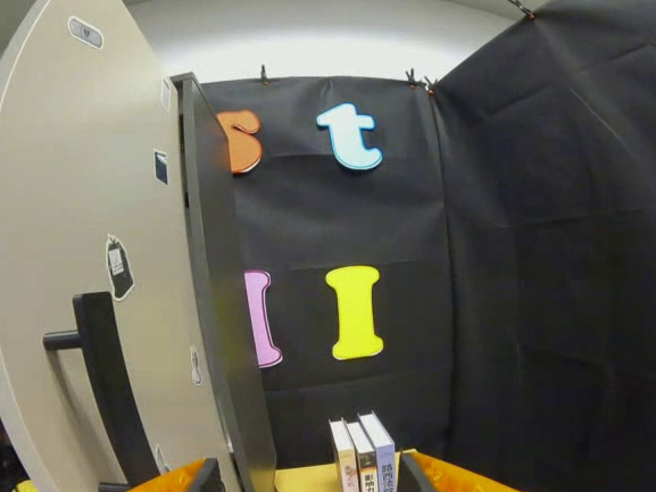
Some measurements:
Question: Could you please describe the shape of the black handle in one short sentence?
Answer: The handle is a long, straight bar.

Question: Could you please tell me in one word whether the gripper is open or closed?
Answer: Open

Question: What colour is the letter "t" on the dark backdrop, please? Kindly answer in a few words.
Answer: Light blue

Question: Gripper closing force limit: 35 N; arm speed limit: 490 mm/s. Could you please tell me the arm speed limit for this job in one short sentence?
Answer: The arm speed limit is 490 mm/s.

Question: Estimate depth: the open cabinet door at (82,255). (Unit: millimeters) Return JSON.
Answer: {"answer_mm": 177}

